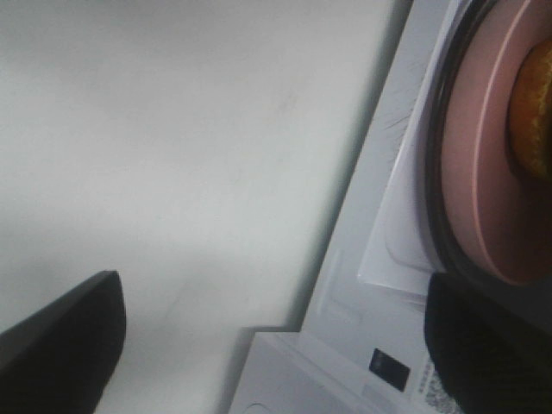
- From the camera, how far is the pink plate seen at (x=498, y=210)?
(A) 25.6in
(B) 54.0in
(C) 5.8in
(D) 12.2in
- (D)
- How far must the arm move sideways so the gripper is aligned with the pink plate seen at (x=498, y=210)?
(A) 6.4in left
(B) 6.4in right
- (B)
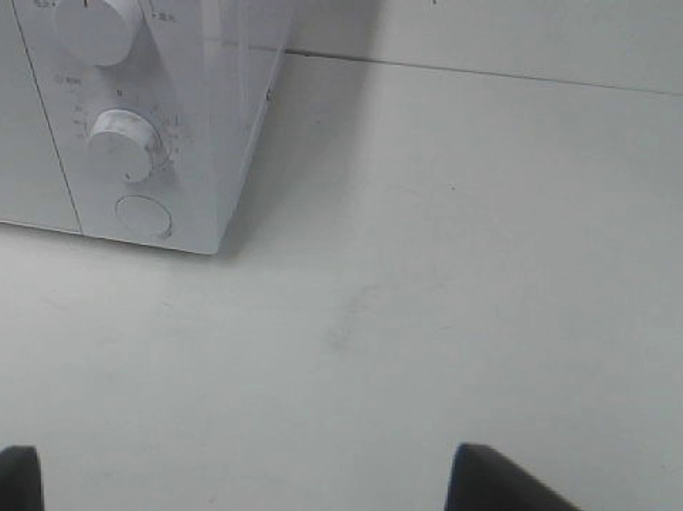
- From the camera, how far is the microwave seen at (x=104, y=119)?
(A) 14.6in
(B) 24.2in
- (A)
- How far must the arm move sideways so the gripper is aligned with the microwave seen at (x=104, y=119)?
(A) 2.6in right
(B) 2.6in left
- (B)
